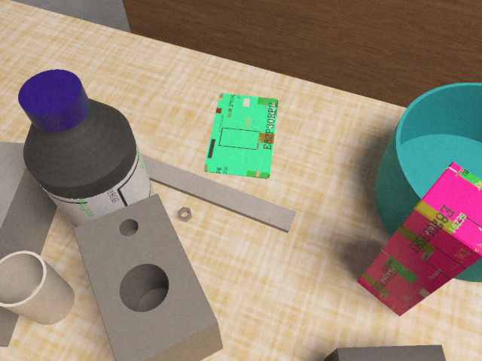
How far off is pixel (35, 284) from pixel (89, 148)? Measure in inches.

4.7

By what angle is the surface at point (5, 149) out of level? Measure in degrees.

0

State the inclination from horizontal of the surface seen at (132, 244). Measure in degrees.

0

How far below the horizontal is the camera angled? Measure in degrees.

58

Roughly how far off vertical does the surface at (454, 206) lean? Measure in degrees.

90

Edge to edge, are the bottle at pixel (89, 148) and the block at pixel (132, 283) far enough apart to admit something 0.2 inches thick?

yes

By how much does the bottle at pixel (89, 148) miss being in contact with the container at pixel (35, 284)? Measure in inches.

1.1

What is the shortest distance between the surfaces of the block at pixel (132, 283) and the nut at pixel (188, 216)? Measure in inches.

0.7

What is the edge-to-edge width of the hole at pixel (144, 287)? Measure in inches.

1.0

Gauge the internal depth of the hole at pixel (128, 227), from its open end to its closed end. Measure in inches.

0.6

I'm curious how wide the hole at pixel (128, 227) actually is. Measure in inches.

0.4

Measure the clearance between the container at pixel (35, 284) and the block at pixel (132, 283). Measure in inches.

0.9

